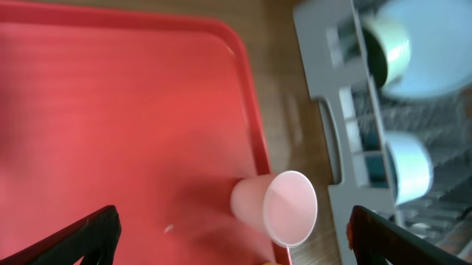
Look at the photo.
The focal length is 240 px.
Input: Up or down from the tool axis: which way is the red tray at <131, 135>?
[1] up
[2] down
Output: 2
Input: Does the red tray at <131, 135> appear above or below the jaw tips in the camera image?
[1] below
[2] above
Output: 2
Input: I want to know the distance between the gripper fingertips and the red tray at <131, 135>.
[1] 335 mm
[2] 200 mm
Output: 2
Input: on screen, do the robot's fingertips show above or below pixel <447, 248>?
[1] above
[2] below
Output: 1
